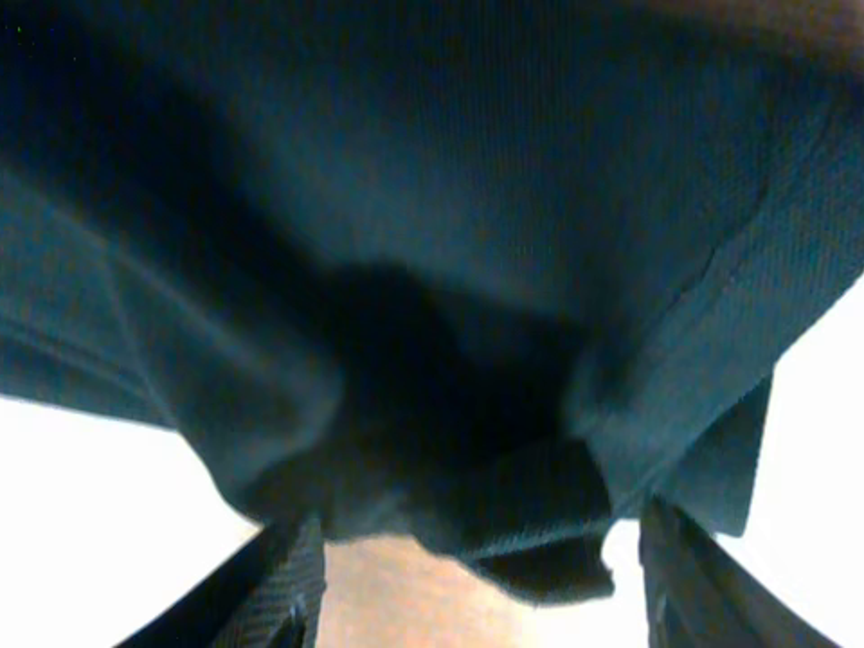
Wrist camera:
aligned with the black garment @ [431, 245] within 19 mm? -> nope
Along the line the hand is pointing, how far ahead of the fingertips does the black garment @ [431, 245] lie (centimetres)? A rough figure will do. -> approx. 4 cm
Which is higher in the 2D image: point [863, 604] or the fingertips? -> the fingertips
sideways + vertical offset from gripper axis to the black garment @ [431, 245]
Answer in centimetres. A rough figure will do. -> left by 1 cm / up by 4 cm
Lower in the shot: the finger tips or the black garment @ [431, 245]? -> the finger tips
